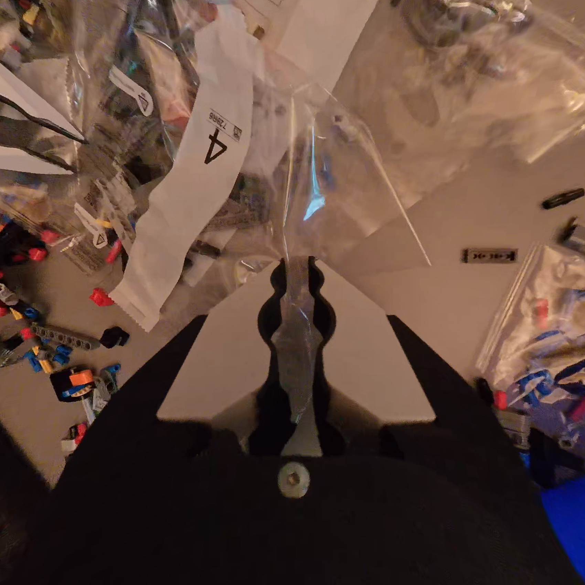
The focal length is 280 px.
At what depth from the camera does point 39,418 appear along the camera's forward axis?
227 millimetres

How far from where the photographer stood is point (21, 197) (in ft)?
0.691

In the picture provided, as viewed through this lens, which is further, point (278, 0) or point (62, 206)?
point (62, 206)

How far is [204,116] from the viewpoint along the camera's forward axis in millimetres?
155

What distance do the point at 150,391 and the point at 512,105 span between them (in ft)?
0.636

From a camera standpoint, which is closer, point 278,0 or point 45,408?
point 278,0

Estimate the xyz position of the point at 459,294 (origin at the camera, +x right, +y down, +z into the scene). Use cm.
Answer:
(9.5, 0.1, 15.5)

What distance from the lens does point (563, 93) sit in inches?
5.18

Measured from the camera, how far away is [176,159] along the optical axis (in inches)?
6.57

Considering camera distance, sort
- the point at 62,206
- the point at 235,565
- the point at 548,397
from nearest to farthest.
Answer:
the point at 235,565
the point at 548,397
the point at 62,206

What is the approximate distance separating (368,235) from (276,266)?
70 mm

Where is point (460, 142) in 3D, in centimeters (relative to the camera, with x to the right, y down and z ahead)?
(9.2, -8.1, 14.7)

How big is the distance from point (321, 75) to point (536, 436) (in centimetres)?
22.5

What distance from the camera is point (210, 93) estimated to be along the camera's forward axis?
15.2 cm

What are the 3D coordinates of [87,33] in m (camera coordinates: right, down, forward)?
(-0.139, -0.176, 0.188)

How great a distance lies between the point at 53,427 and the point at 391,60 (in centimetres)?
34.1

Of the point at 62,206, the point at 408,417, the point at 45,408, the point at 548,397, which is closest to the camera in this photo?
the point at 408,417

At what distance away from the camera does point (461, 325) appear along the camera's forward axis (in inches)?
6.14

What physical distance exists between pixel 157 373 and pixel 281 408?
4.90 inches

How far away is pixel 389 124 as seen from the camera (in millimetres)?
149

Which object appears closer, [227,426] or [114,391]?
[227,426]

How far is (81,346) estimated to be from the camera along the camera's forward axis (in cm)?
20.5

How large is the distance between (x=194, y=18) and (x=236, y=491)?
223 millimetres
